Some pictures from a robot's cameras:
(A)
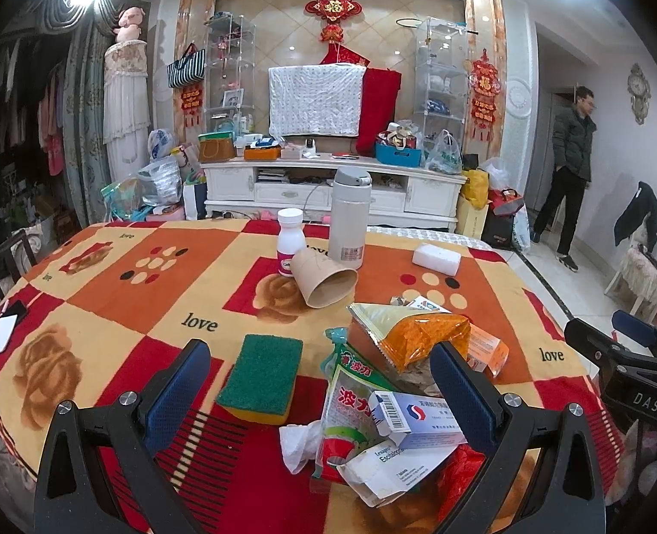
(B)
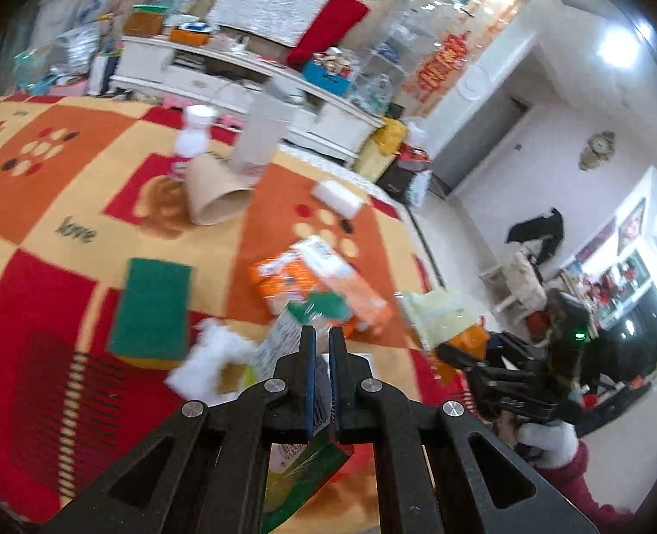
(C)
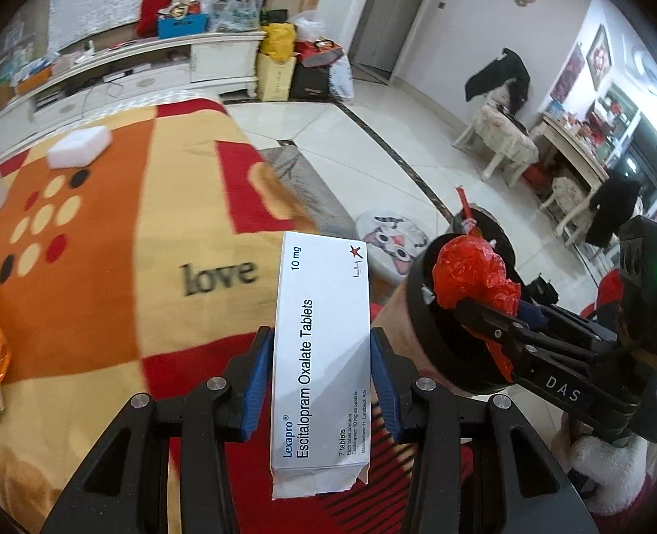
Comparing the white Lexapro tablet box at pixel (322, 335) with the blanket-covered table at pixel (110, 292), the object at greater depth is the blanket-covered table.
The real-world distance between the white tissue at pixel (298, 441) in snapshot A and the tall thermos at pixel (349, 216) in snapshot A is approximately 33cm.
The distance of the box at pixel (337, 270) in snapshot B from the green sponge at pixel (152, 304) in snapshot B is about 22cm.
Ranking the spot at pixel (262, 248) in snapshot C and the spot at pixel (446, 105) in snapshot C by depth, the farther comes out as the spot at pixel (446, 105) in snapshot C.
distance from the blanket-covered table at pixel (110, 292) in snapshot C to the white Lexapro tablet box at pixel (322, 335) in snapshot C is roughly 16cm
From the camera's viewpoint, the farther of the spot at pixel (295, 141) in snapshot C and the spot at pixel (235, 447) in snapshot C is the spot at pixel (295, 141) in snapshot C.
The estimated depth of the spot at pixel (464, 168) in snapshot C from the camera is 164cm.
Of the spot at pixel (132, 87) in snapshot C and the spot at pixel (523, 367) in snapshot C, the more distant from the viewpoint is the spot at pixel (132, 87) in snapshot C.
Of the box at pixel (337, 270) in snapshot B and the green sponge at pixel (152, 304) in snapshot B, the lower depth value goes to the green sponge.
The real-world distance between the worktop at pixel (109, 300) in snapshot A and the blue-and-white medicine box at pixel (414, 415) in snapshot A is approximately 48cm.
